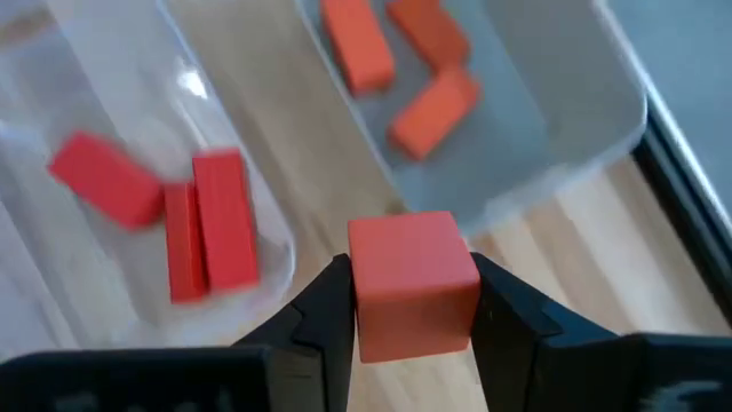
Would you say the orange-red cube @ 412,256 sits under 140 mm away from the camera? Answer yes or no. yes
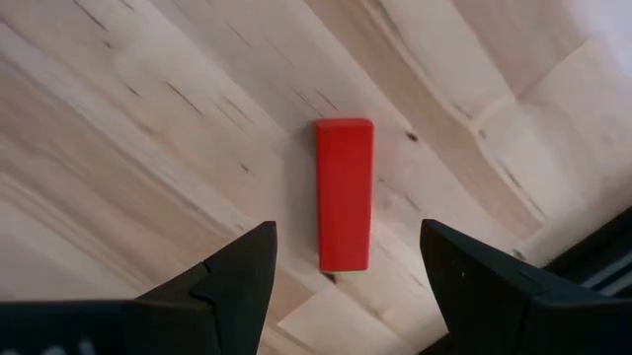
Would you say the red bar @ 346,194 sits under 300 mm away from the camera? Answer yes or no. yes
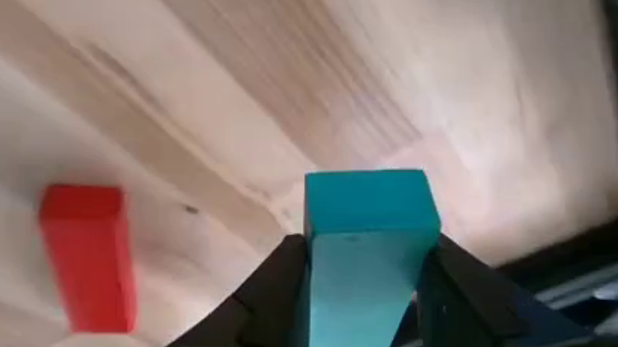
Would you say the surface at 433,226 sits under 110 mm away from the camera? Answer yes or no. yes
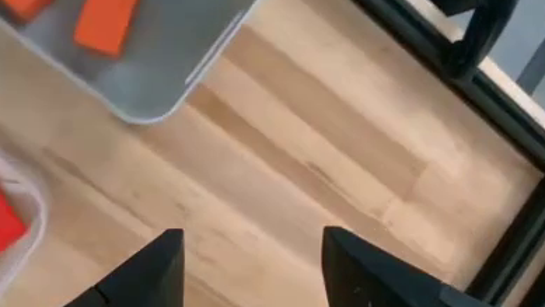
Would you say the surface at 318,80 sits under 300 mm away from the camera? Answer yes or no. no
